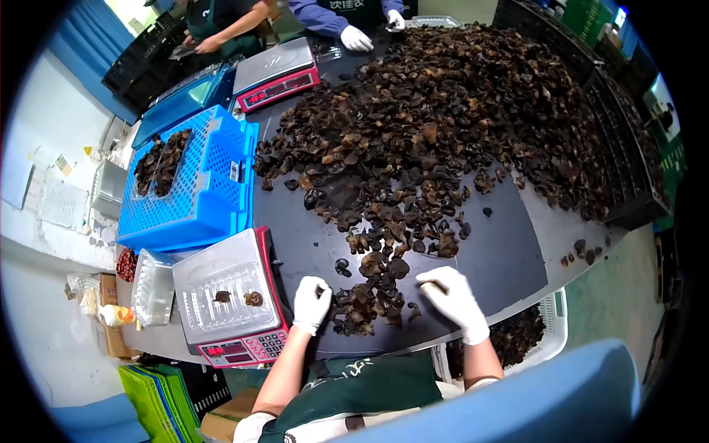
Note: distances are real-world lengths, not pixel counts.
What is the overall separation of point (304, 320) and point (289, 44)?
893 mm

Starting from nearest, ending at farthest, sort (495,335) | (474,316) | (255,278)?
1. (474,316)
2. (255,278)
3. (495,335)

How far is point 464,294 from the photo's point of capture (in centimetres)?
34.3

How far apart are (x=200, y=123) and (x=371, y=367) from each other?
2.413ft

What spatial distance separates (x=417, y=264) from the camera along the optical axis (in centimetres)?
49.1

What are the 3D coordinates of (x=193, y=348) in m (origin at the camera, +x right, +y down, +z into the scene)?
(-0.474, 0.384, 0.509)

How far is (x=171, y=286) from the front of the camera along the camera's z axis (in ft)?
1.792

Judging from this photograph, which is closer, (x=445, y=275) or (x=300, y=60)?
(x=445, y=275)

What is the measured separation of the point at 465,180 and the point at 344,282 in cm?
39.3

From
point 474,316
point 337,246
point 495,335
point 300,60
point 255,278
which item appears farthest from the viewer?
point 495,335

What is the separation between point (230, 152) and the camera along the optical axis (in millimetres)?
575

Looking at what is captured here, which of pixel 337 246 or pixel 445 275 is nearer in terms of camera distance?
pixel 445 275

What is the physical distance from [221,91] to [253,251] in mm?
629

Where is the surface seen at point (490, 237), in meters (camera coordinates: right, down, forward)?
(0.357, 0.031, 0.477)

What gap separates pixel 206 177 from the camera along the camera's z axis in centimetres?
45.6

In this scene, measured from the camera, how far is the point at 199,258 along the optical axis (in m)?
0.463

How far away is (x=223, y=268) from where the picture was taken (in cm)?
45.0

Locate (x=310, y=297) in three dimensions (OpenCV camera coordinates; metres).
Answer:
(-0.072, 0.147, 0.443)

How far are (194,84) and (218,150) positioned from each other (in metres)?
0.411

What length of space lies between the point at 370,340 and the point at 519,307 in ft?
1.255

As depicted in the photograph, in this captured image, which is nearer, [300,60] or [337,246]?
[337,246]

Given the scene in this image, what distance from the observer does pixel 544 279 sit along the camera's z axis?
423mm

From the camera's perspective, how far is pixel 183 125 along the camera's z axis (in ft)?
1.765
